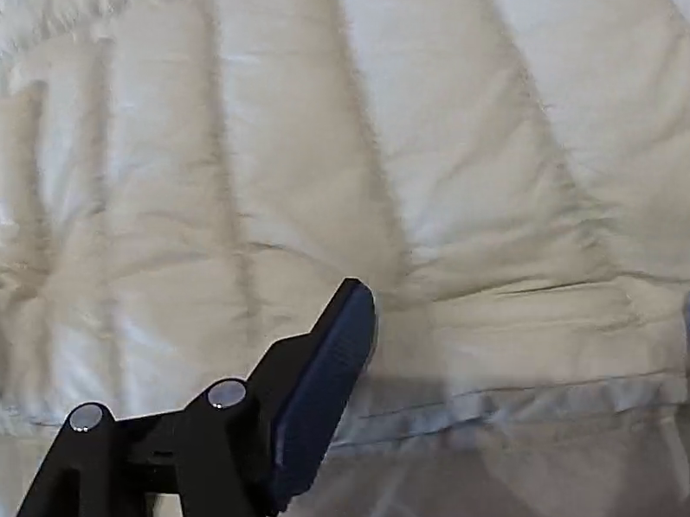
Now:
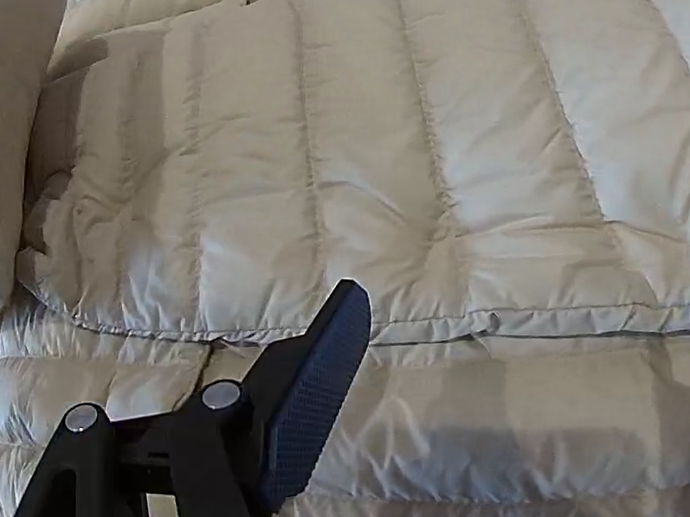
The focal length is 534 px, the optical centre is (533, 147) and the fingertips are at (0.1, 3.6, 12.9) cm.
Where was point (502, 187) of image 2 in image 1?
[482, 238]
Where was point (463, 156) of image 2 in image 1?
[428, 200]
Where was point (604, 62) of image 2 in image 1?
[603, 63]
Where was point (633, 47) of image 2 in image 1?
[638, 40]
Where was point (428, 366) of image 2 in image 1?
[417, 458]
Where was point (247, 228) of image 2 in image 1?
[168, 307]
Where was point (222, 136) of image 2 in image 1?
[136, 184]
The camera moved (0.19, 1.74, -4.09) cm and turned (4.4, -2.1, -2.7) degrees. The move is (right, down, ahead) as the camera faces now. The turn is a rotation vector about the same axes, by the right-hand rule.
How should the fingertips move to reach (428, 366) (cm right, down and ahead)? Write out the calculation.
Match in image 1: (417, 458)
Lens distortion: too large to triangulate
Depth by eye ≈ 14.3 cm
Right of the camera ≈ -3.0 cm
Down from the camera ≈ 6.3 cm
From the fingertips = (right, down, depth) - fingertips = (-3.0, 6.3, 14.3) - (0.1, 3.6, 12.9) = (-3.1, 2.7, 1.4) cm
Between the fingers? no
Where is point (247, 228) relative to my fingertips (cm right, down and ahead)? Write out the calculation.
Match in image 1: (168, 307)
Lens distortion: too large to triangulate
Depth by eye ≈ 16.3 cm
Right of the camera ≈ -9.8 cm
Down from the camera ≈ 2.8 cm
From the fingertips = (right, down, depth) - fingertips = (-9.8, 2.8, 16.3) - (0.1, 3.6, 12.9) = (-9.9, -0.8, 3.4) cm
Between the fingers? no
